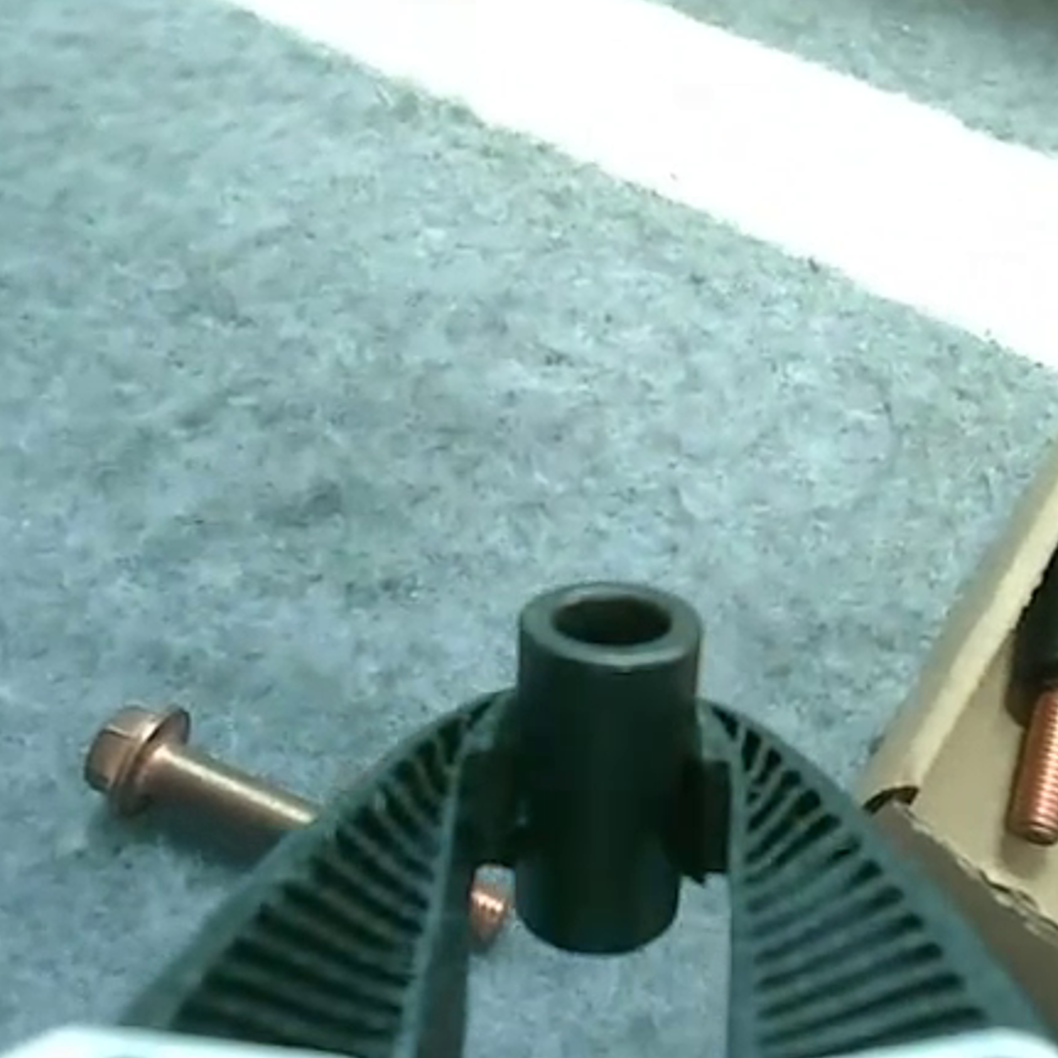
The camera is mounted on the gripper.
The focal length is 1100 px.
[request] Check the length of the black sleeve. Measure in inches.
[reply] Around 1.5 inches long.
[request] distance camera the black sleeve
Measure in inches.
[reply] Roughly 4.1 inches from the viewpoint.
[request] Work out how far the bolt is from the camera's viewpoint. Measure in inches.
[reply] Roughly 7.4 inches from the viewpoint.
[request] What's the grasp width for the black sleeve, in inches?
[reply] Somewhere near 0.7 inches.
